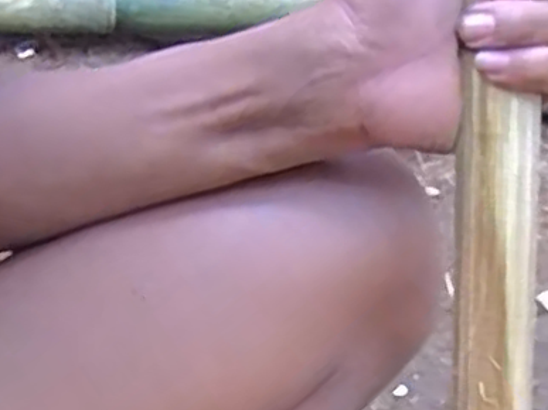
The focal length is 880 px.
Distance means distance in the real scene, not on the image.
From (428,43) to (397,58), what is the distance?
0.012 meters

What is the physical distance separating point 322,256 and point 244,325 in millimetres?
41

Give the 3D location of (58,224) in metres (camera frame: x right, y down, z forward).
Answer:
(-0.092, 0.008, 0.372)

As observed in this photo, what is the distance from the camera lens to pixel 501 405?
12.71 inches

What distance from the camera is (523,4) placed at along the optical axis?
11.79 inches

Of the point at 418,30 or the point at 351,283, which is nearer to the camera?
the point at 418,30

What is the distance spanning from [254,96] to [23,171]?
105 millimetres

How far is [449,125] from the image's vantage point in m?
0.317

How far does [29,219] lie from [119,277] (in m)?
0.050

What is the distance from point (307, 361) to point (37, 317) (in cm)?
11.3

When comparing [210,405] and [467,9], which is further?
[210,405]

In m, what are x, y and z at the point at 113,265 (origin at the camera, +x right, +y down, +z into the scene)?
(-0.066, 0.025, 0.356)

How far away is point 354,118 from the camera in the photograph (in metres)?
0.314

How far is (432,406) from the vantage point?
0.821 metres

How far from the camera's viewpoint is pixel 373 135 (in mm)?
318

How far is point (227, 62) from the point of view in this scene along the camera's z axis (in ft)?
1.086

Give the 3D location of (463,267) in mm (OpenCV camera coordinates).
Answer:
(70, 23, 326)

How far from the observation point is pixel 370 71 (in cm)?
30.5

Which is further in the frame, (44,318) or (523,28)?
(44,318)

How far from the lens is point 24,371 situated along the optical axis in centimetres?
35.2

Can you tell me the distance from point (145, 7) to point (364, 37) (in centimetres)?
104.5
